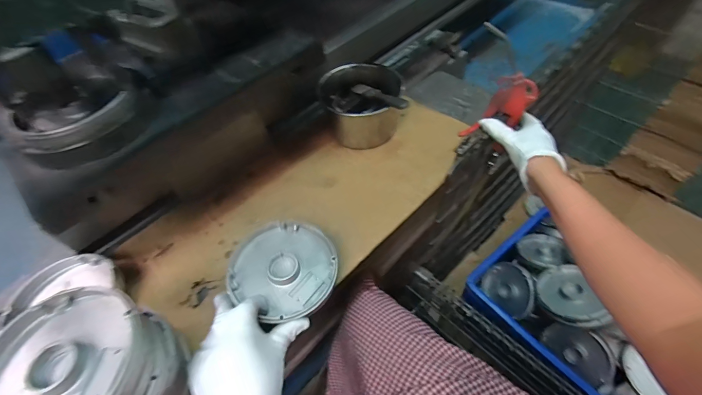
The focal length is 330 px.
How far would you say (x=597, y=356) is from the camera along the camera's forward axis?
728 millimetres

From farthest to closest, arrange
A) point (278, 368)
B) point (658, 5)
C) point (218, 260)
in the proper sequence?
point (658, 5) > point (218, 260) > point (278, 368)

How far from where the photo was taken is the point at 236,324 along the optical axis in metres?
0.349

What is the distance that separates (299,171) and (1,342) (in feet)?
1.325

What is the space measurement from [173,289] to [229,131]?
0.899 ft

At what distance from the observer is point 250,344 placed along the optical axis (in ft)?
1.098

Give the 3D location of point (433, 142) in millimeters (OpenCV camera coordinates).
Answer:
(145, -96, 572)

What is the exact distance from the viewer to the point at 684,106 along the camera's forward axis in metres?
1.030

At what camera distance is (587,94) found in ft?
3.851

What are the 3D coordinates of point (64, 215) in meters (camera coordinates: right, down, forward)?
(-0.318, 0.020, 0.364)

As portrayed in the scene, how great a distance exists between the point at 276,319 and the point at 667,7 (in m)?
1.473

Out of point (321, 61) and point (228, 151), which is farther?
point (228, 151)

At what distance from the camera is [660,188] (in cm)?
124.7

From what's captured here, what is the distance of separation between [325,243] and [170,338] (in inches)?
8.18

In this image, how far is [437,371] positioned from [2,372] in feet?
1.527

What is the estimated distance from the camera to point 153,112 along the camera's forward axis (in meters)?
0.426

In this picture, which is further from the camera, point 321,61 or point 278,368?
point 321,61

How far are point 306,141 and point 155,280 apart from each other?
0.333m

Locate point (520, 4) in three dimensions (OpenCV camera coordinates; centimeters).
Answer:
(57.2, -64.8, 110.4)

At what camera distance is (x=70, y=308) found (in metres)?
0.327

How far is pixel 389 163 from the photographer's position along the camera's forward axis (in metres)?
0.576

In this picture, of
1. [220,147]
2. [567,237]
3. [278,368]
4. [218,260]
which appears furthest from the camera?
[220,147]

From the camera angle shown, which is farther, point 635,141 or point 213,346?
point 635,141
